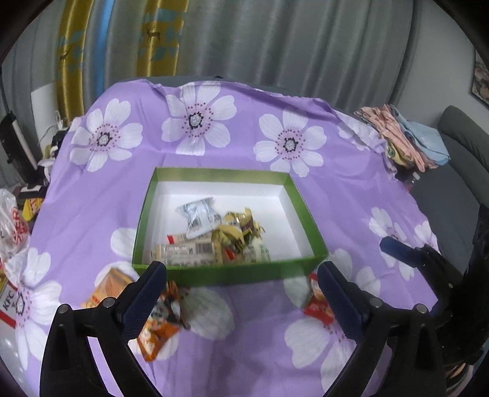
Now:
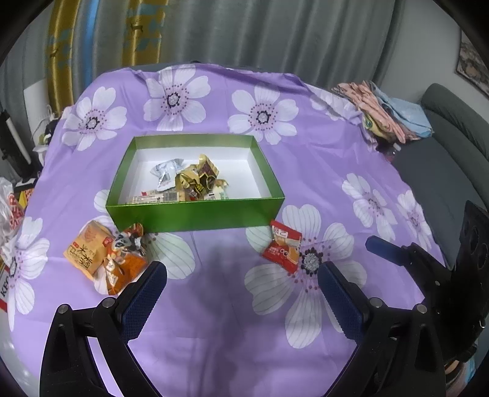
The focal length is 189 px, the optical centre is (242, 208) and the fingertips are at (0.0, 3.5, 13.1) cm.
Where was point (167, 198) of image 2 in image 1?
[201, 250]
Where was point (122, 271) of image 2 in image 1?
[158, 337]
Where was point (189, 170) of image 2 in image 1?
[230, 225]
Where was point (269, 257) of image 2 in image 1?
[309, 313]
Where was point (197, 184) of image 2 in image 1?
[241, 242]
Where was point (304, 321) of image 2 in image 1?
[336, 368]
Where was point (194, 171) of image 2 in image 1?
[236, 227]
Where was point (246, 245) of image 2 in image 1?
[285, 300]
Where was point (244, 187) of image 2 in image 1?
[279, 232]
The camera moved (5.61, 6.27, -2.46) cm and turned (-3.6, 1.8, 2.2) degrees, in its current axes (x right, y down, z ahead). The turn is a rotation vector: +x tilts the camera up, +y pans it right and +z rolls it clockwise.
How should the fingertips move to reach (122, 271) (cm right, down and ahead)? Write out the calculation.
In image 1: (158, 337)
Lens distortion: too large to triangulate
Depth by eye ≈ 19.6 cm
Right of the camera ≈ -15.4 cm
Down from the camera ≈ 8.0 cm
Offset = (right, down, depth) - fingertips = (-15.4, 8.0, 19.6) - (0.0, 3.5, 13.1) = (-15.4, 4.5, 6.5) cm
Between the fingers? no
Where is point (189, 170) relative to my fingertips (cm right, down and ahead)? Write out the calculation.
In image 1: (230, 225)
Lens distortion: small
With the camera's turn undone = (230, 225) rotated by (3.6, -1.8, -2.2) degrees = (225, 214)
Parallax in y = 214 - 170 = 44 px
Pixels from centre = 214 - 208 = 6 px
Depth = (focal length × move down - pixels from centre × move ahead) / parallax = (189 × 6.27 - 6 × (-2.46)) / 44 = (1185.03 - (-14.76)) / 44 = 1199.79 / 44 = 27.3 cm
Right of the camera ≈ -8.0 cm
Down from the camera ≈ -5.7 cm
Offset = (right, down, depth) - fingertips = (-8.0, -5.7, 27.3) - (0.0, 3.5, 13.1) = (-8.0, -9.2, 14.2) cm
Between the fingers? no
